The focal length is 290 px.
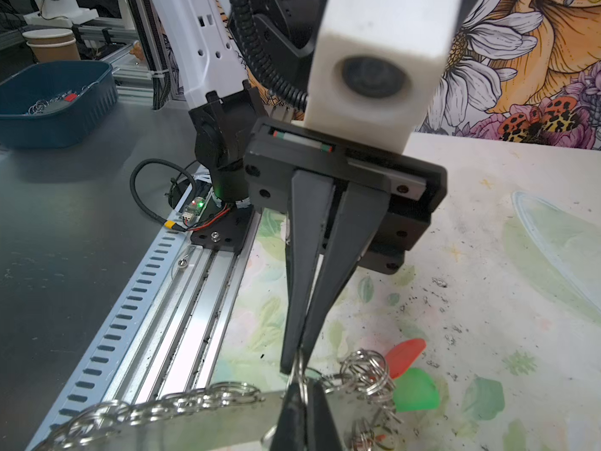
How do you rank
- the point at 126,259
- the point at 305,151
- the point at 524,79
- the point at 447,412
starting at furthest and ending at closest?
the point at 524,79
the point at 126,259
the point at 447,412
the point at 305,151

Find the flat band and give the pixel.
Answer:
(192, 424)

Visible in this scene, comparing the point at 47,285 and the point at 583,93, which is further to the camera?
the point at 583,93

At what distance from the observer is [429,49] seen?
0.07 metres

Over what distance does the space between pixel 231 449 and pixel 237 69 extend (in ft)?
1.15

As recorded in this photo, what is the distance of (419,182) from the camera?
0.458ft

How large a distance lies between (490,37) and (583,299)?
45.1cm

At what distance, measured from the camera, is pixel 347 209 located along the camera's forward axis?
0.13 m

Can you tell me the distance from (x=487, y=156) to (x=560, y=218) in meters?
0.17

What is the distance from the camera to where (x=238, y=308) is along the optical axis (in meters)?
0.32

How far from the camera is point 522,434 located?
24.6 centimetres

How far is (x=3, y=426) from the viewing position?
0.797ft

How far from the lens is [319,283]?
0.12 m

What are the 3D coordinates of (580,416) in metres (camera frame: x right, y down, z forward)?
(0.263, 0.167, 0.256)

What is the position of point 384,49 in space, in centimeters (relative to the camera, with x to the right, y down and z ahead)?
(2.1, -4.1, 7.2)

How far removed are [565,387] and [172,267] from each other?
44.4cm

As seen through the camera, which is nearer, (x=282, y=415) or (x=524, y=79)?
(x=282, y=415)

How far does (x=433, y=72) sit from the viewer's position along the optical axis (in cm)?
7.4
